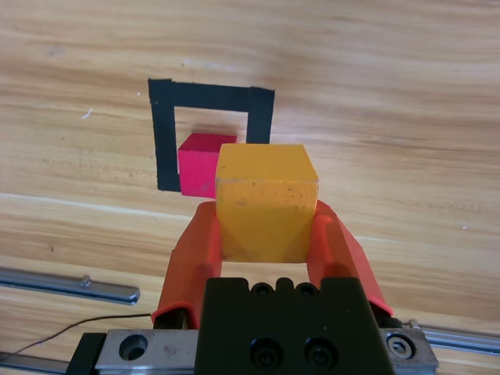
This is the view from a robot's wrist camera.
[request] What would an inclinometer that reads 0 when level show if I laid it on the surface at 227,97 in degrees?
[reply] 0
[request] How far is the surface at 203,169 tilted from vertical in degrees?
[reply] 86
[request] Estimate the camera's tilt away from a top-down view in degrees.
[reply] 29
